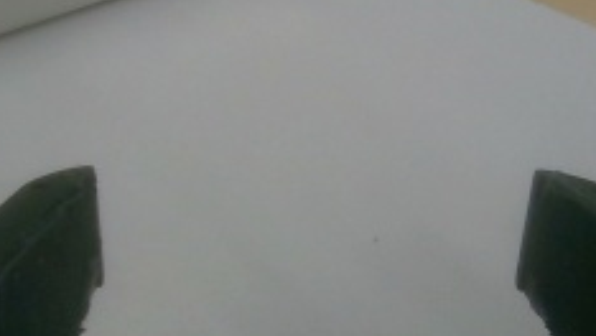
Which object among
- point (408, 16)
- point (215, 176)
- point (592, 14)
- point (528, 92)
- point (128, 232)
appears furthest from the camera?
point (592, 14)

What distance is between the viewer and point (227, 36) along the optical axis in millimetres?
334

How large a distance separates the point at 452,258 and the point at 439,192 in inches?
1.42

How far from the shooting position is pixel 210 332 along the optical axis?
0.659ft

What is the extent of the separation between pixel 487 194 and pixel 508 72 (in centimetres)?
10.2

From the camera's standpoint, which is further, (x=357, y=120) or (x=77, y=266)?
(x=357, y=120)

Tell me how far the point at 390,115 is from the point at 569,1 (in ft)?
0.770

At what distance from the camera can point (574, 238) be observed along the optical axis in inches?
3.43

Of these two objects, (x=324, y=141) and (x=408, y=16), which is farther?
(x=408, y=16)

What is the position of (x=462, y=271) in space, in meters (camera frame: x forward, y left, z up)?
(0.226, -0.065, -0.041)

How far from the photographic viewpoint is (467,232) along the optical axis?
24.0 centimetres

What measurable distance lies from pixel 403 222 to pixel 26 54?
0.231 meters

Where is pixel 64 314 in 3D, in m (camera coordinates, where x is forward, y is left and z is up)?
(0.079, 0.034, -0.021)

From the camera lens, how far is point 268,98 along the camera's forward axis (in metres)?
0.296

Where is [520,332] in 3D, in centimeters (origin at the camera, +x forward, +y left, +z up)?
(20.9, -8.1, -6.0)

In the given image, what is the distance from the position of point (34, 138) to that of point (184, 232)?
0.321 feet

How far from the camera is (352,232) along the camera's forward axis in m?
0.236

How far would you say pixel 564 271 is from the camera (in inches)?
3.51

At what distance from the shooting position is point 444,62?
1.077 ft

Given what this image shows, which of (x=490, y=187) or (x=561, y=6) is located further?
(x=561, y=6)

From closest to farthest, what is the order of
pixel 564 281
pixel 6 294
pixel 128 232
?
1. pixel 6 294
2. pixel 564 281
3. pixel 128 232

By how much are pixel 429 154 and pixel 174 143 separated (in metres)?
0.124

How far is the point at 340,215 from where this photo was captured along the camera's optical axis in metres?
0.243
